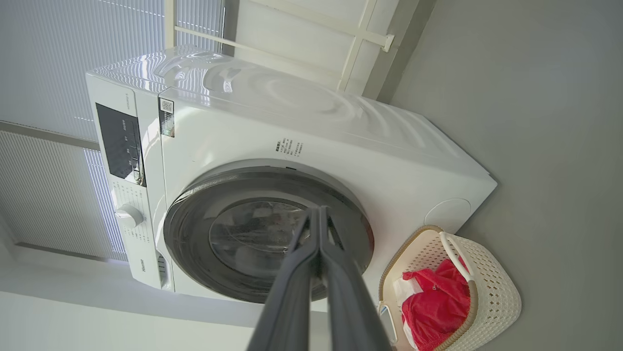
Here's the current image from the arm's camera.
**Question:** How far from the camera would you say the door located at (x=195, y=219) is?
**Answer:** 0.477 meters

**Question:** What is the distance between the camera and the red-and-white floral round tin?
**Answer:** I can't answer that: there isn't a red-and-white floral round tin in the photo.

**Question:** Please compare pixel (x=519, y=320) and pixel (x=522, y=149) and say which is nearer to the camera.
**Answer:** pixel (x=519, y=320)

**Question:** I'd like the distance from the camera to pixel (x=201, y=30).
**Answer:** 1.059 meters

